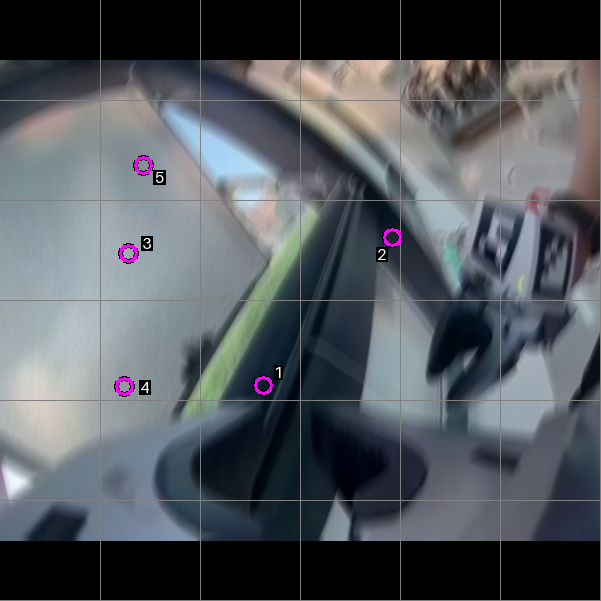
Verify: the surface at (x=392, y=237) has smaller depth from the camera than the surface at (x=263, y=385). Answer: Nope
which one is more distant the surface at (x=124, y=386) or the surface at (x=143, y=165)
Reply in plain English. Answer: In terms of distance to the camera, between the surface at (x=124, y=386) and the surface at (x=143, y=165) the larger belongs to the surface at (x=143, y=165).
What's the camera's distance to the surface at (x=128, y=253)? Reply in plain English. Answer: The surface at (x=128, y=253) has a depth from the camera of 30.5 centimeters.
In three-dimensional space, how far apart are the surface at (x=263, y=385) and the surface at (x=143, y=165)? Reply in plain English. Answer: Straight-line distance, the surface at (x=263, y=385) to the surface at (x=143, y=165): 59.3 centimeters.
